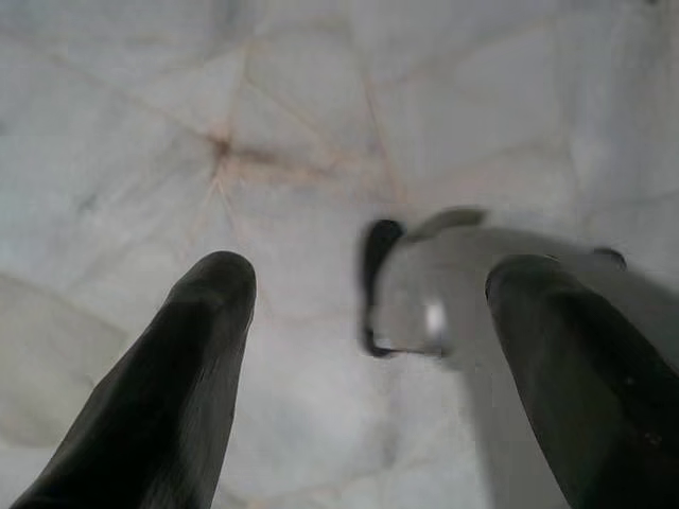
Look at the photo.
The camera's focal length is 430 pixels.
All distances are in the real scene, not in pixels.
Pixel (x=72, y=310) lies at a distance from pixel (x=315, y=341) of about 366 mm.
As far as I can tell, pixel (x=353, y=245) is 604 mm from the camera.
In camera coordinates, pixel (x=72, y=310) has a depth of 631 mm.
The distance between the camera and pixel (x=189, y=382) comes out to 61 mm.
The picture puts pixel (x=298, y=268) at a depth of 610 mm.
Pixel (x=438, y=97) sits 578 mm from the camera.
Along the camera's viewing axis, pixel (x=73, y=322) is 633 mm out.
